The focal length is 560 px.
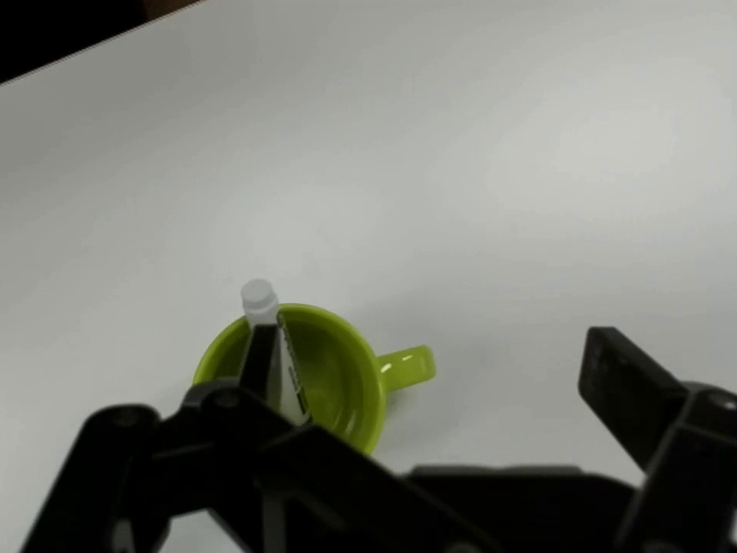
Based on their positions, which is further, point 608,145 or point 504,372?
point 608,145

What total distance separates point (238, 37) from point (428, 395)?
0.879 ft

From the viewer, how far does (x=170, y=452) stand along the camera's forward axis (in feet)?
0.351

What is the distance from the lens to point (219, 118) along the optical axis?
36.3 centimetres

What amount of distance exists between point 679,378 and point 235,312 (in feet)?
0.966

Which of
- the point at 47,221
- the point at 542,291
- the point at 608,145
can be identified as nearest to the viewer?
the point at 47,221

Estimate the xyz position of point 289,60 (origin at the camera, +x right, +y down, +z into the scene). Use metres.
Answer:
(-0.054, -0.146, 0.379)

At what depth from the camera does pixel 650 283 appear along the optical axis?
39.8 cm

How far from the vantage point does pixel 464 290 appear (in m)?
0.372

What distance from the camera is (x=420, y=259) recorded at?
37.0 centimetres

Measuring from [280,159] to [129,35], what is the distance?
0.128 meters

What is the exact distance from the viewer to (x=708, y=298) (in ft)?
1.326

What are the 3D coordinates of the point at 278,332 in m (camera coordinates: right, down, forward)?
(-0.024, 0.015, 0.149)

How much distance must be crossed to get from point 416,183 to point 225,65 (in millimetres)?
149

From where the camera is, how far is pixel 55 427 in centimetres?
31.0

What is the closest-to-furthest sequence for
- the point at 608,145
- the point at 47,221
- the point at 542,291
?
the point at 47,221, the point at 542,291, the point at 608,145

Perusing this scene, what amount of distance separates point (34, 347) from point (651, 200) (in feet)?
1.359

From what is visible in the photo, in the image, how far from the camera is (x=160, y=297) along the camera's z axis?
33.5 cm

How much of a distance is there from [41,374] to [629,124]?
423mm

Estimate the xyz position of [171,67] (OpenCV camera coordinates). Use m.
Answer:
(-0.129, -0.137, 0.363)

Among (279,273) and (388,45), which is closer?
(279,273)

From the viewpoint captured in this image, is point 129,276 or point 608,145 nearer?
point 129,276

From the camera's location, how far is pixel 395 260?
36.7 centimetres
